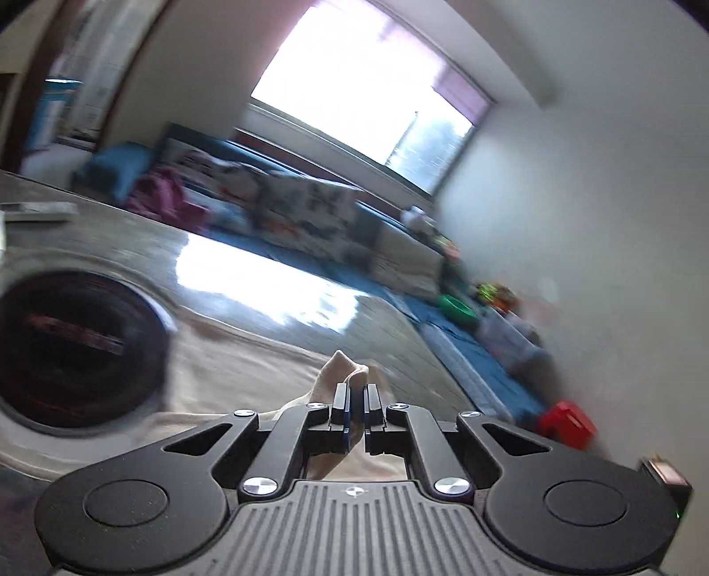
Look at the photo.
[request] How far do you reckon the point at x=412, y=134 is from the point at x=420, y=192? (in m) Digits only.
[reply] 0.434
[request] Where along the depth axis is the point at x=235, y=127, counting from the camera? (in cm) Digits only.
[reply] 148.9
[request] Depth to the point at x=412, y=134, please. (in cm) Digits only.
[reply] 205.7
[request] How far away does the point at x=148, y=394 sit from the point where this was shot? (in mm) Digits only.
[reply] 206
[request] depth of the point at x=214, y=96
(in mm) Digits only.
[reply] 1345
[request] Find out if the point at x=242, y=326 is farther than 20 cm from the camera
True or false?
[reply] true
